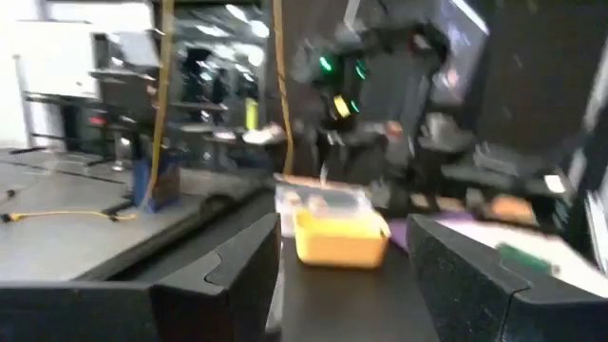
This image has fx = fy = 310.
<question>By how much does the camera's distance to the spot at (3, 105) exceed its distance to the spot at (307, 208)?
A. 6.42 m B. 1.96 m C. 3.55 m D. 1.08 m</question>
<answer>C</answer>
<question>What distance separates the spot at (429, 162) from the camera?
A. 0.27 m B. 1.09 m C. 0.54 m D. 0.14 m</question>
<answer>B</answer>
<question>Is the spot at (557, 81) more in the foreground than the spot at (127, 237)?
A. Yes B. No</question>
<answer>A</answer>
